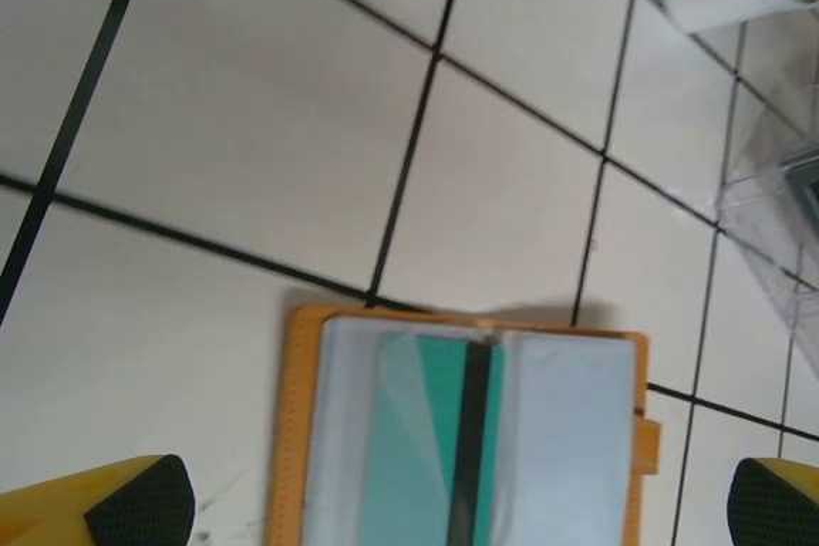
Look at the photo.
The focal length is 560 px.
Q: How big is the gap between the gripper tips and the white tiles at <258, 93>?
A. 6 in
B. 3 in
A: A
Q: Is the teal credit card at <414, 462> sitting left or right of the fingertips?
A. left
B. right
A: A
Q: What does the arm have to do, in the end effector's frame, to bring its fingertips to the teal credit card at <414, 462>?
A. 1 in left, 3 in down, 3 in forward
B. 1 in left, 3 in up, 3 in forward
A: A
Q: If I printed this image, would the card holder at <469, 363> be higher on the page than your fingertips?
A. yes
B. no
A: A
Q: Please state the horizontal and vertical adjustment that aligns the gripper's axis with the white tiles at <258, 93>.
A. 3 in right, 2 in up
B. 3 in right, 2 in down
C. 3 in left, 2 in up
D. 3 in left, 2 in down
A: C
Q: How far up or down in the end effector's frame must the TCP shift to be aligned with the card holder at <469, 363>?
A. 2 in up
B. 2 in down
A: B
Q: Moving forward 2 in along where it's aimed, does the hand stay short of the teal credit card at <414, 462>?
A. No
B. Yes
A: B
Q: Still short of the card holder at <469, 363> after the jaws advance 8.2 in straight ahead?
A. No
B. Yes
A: A
